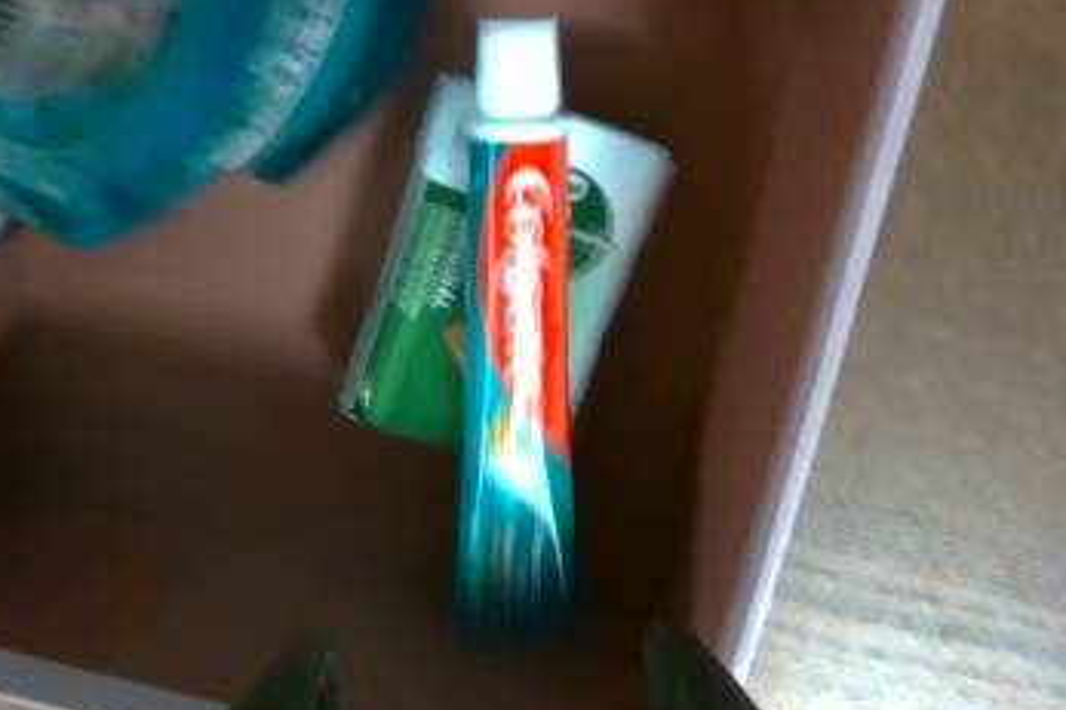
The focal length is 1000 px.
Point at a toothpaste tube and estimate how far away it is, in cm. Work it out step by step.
Pixel: (514, 548)
Edges: (517, 23), (517, 631)
Span in pixels = 631 - 23 = 608 px
Real span ~ 14.1 cm
Distance = focal length * real span / span in pixels = 1000 * 14.1 / 608 = 23.2 cm
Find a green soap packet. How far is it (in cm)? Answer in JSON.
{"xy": [403, 376], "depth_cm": 24.5}
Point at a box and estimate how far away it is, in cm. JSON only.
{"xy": [90, 502], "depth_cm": 28.7}
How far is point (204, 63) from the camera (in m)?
0.130
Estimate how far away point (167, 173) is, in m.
0.139
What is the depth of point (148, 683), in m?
0.214
